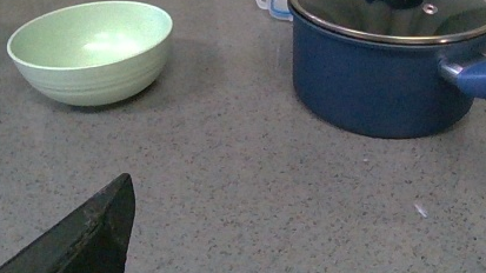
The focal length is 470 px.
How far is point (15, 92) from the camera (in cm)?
42.3
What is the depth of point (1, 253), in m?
0.273
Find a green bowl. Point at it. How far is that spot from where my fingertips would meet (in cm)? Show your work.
Where the fingertips would meet: at (316, 187), depth ≈ 10.0 cm
Green bowl: at (92, 53), depth ≈ 45.5 cm
Forward = object depth - fingertip depth = 45.5 - 10.0 = 35.5 cm
Right of the fingertips ≈ -19.0 cm
Down from the fingertips ≈ -5.0 cm
Straight-line distance = √(forward² + right² + down²) = √(35.5² + (-19.0)² + (-5.0)²) = 40.6 cm
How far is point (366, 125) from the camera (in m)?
0.358
